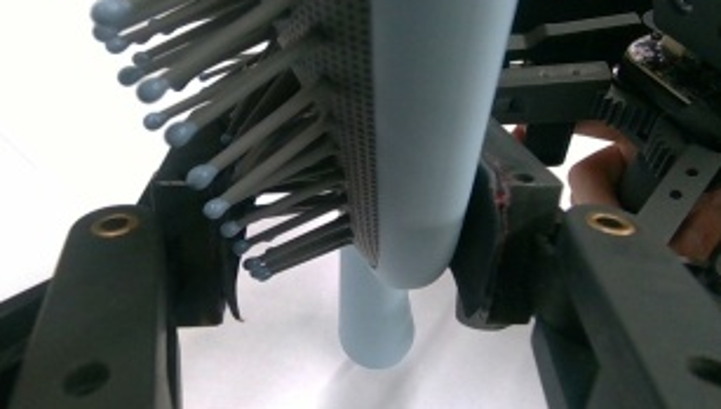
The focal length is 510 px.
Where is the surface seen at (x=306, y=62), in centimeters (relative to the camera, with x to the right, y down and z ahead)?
(-0.8, -2.1, 7.4)

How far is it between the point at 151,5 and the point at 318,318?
0.654 ft

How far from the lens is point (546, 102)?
0.186 metres

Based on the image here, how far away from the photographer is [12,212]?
21.2 centimetres

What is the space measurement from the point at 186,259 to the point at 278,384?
0.150 meters

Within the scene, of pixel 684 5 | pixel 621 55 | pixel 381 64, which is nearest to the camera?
pixel 381 64

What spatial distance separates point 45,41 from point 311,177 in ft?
0.916

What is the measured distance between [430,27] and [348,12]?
0.035 ft

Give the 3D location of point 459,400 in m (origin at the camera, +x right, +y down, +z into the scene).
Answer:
(0.045, 0.091, 0.248)

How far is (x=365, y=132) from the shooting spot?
7.6cm

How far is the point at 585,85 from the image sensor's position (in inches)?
7.14

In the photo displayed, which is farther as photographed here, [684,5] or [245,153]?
[684,5]

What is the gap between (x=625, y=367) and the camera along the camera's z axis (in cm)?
6.1

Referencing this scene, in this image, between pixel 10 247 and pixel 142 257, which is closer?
pixel 142 257

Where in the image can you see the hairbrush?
[435,69]

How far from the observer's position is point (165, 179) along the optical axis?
0.268ft

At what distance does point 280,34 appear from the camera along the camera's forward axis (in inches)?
2.87

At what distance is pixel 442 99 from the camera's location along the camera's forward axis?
0.069 metres
